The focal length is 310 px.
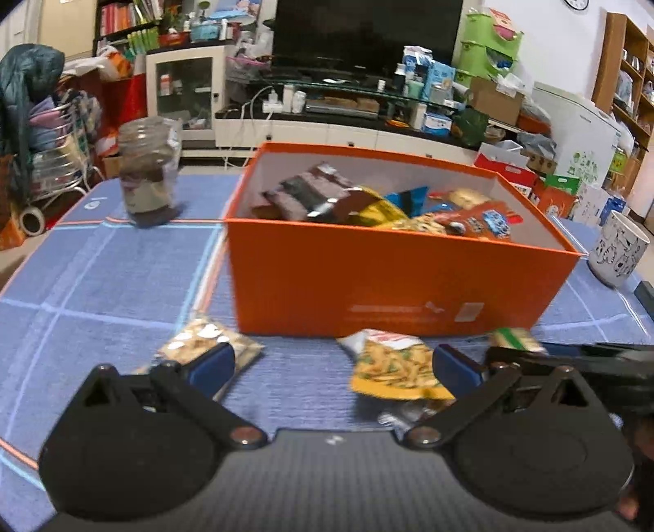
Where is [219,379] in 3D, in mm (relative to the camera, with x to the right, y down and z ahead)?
(-48, 44, 112)

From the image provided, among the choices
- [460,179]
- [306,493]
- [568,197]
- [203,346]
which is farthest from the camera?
[568,197]

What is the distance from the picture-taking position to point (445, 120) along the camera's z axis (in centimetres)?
133.7

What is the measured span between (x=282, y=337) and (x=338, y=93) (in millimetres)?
1509

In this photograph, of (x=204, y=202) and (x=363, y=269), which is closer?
(x=363, y=269)

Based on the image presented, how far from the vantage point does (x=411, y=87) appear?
132.0cm

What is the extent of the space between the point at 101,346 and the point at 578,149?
7.226ft

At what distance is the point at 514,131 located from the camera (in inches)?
54.76

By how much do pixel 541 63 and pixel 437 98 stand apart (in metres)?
1.126

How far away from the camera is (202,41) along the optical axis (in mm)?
1106

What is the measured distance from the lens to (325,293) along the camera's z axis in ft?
0.682

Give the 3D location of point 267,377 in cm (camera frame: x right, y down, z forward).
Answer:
(-5.0, 7.6, 20.9)

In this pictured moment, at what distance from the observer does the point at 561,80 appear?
1460 millimetres

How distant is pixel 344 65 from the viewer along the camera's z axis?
1.408 meters

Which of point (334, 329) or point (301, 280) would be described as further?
point (334, 329)

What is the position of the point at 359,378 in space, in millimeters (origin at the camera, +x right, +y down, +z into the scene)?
(13, 62, 171)

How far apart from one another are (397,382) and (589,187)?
6.948ft

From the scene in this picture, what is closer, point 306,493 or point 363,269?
point 306,493

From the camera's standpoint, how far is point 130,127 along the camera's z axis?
0.889ft

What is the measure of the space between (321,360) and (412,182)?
0.731 feet

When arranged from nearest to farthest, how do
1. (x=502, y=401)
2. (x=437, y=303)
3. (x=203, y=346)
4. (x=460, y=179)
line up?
(x=502, y=401), (x=203, y=346), (x=437, y=303), (x=460, y=179)

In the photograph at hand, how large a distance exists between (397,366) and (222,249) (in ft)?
0.734

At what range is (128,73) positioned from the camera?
1085mm
